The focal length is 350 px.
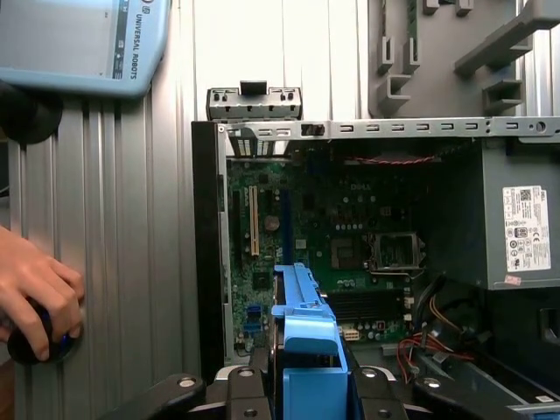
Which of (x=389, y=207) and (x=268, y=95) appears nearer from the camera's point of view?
(x=268, y=95)

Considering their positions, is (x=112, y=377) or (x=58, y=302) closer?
(x=58, y=302)

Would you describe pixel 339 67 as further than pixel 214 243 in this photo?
Yes

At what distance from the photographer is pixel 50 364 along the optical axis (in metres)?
0.436

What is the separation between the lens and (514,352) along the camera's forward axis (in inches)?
16.33

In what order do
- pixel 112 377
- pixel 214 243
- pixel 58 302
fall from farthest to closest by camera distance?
pixel 112 377 > pixel 58 302 > pixel 214 243

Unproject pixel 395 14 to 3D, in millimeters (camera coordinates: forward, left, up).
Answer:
(462, -156, 270)

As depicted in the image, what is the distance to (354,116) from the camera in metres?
0.464

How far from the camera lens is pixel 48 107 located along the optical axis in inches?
17.01

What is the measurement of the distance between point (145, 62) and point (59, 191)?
0.196 meters

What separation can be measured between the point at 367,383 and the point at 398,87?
0.422 m

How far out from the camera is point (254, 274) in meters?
0.436

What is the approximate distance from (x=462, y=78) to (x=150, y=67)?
41.1 centimetres

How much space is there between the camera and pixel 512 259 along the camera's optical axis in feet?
1.027

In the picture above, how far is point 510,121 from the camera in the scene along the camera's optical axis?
0.981 ft

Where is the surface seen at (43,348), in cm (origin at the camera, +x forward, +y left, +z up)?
(37.5, 25.9, -14.7)

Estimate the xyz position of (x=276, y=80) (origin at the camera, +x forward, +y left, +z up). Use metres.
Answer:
(0.458, 0.005, 0.178)

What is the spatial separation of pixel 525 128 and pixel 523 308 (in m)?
0.220

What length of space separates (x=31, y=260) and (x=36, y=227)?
6.0 centimetres

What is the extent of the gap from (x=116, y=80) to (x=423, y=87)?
15.54 inches

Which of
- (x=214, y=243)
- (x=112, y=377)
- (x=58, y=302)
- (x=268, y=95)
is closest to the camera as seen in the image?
(x=214, y=243)

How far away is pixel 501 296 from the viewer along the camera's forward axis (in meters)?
0.433

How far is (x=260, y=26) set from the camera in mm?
458
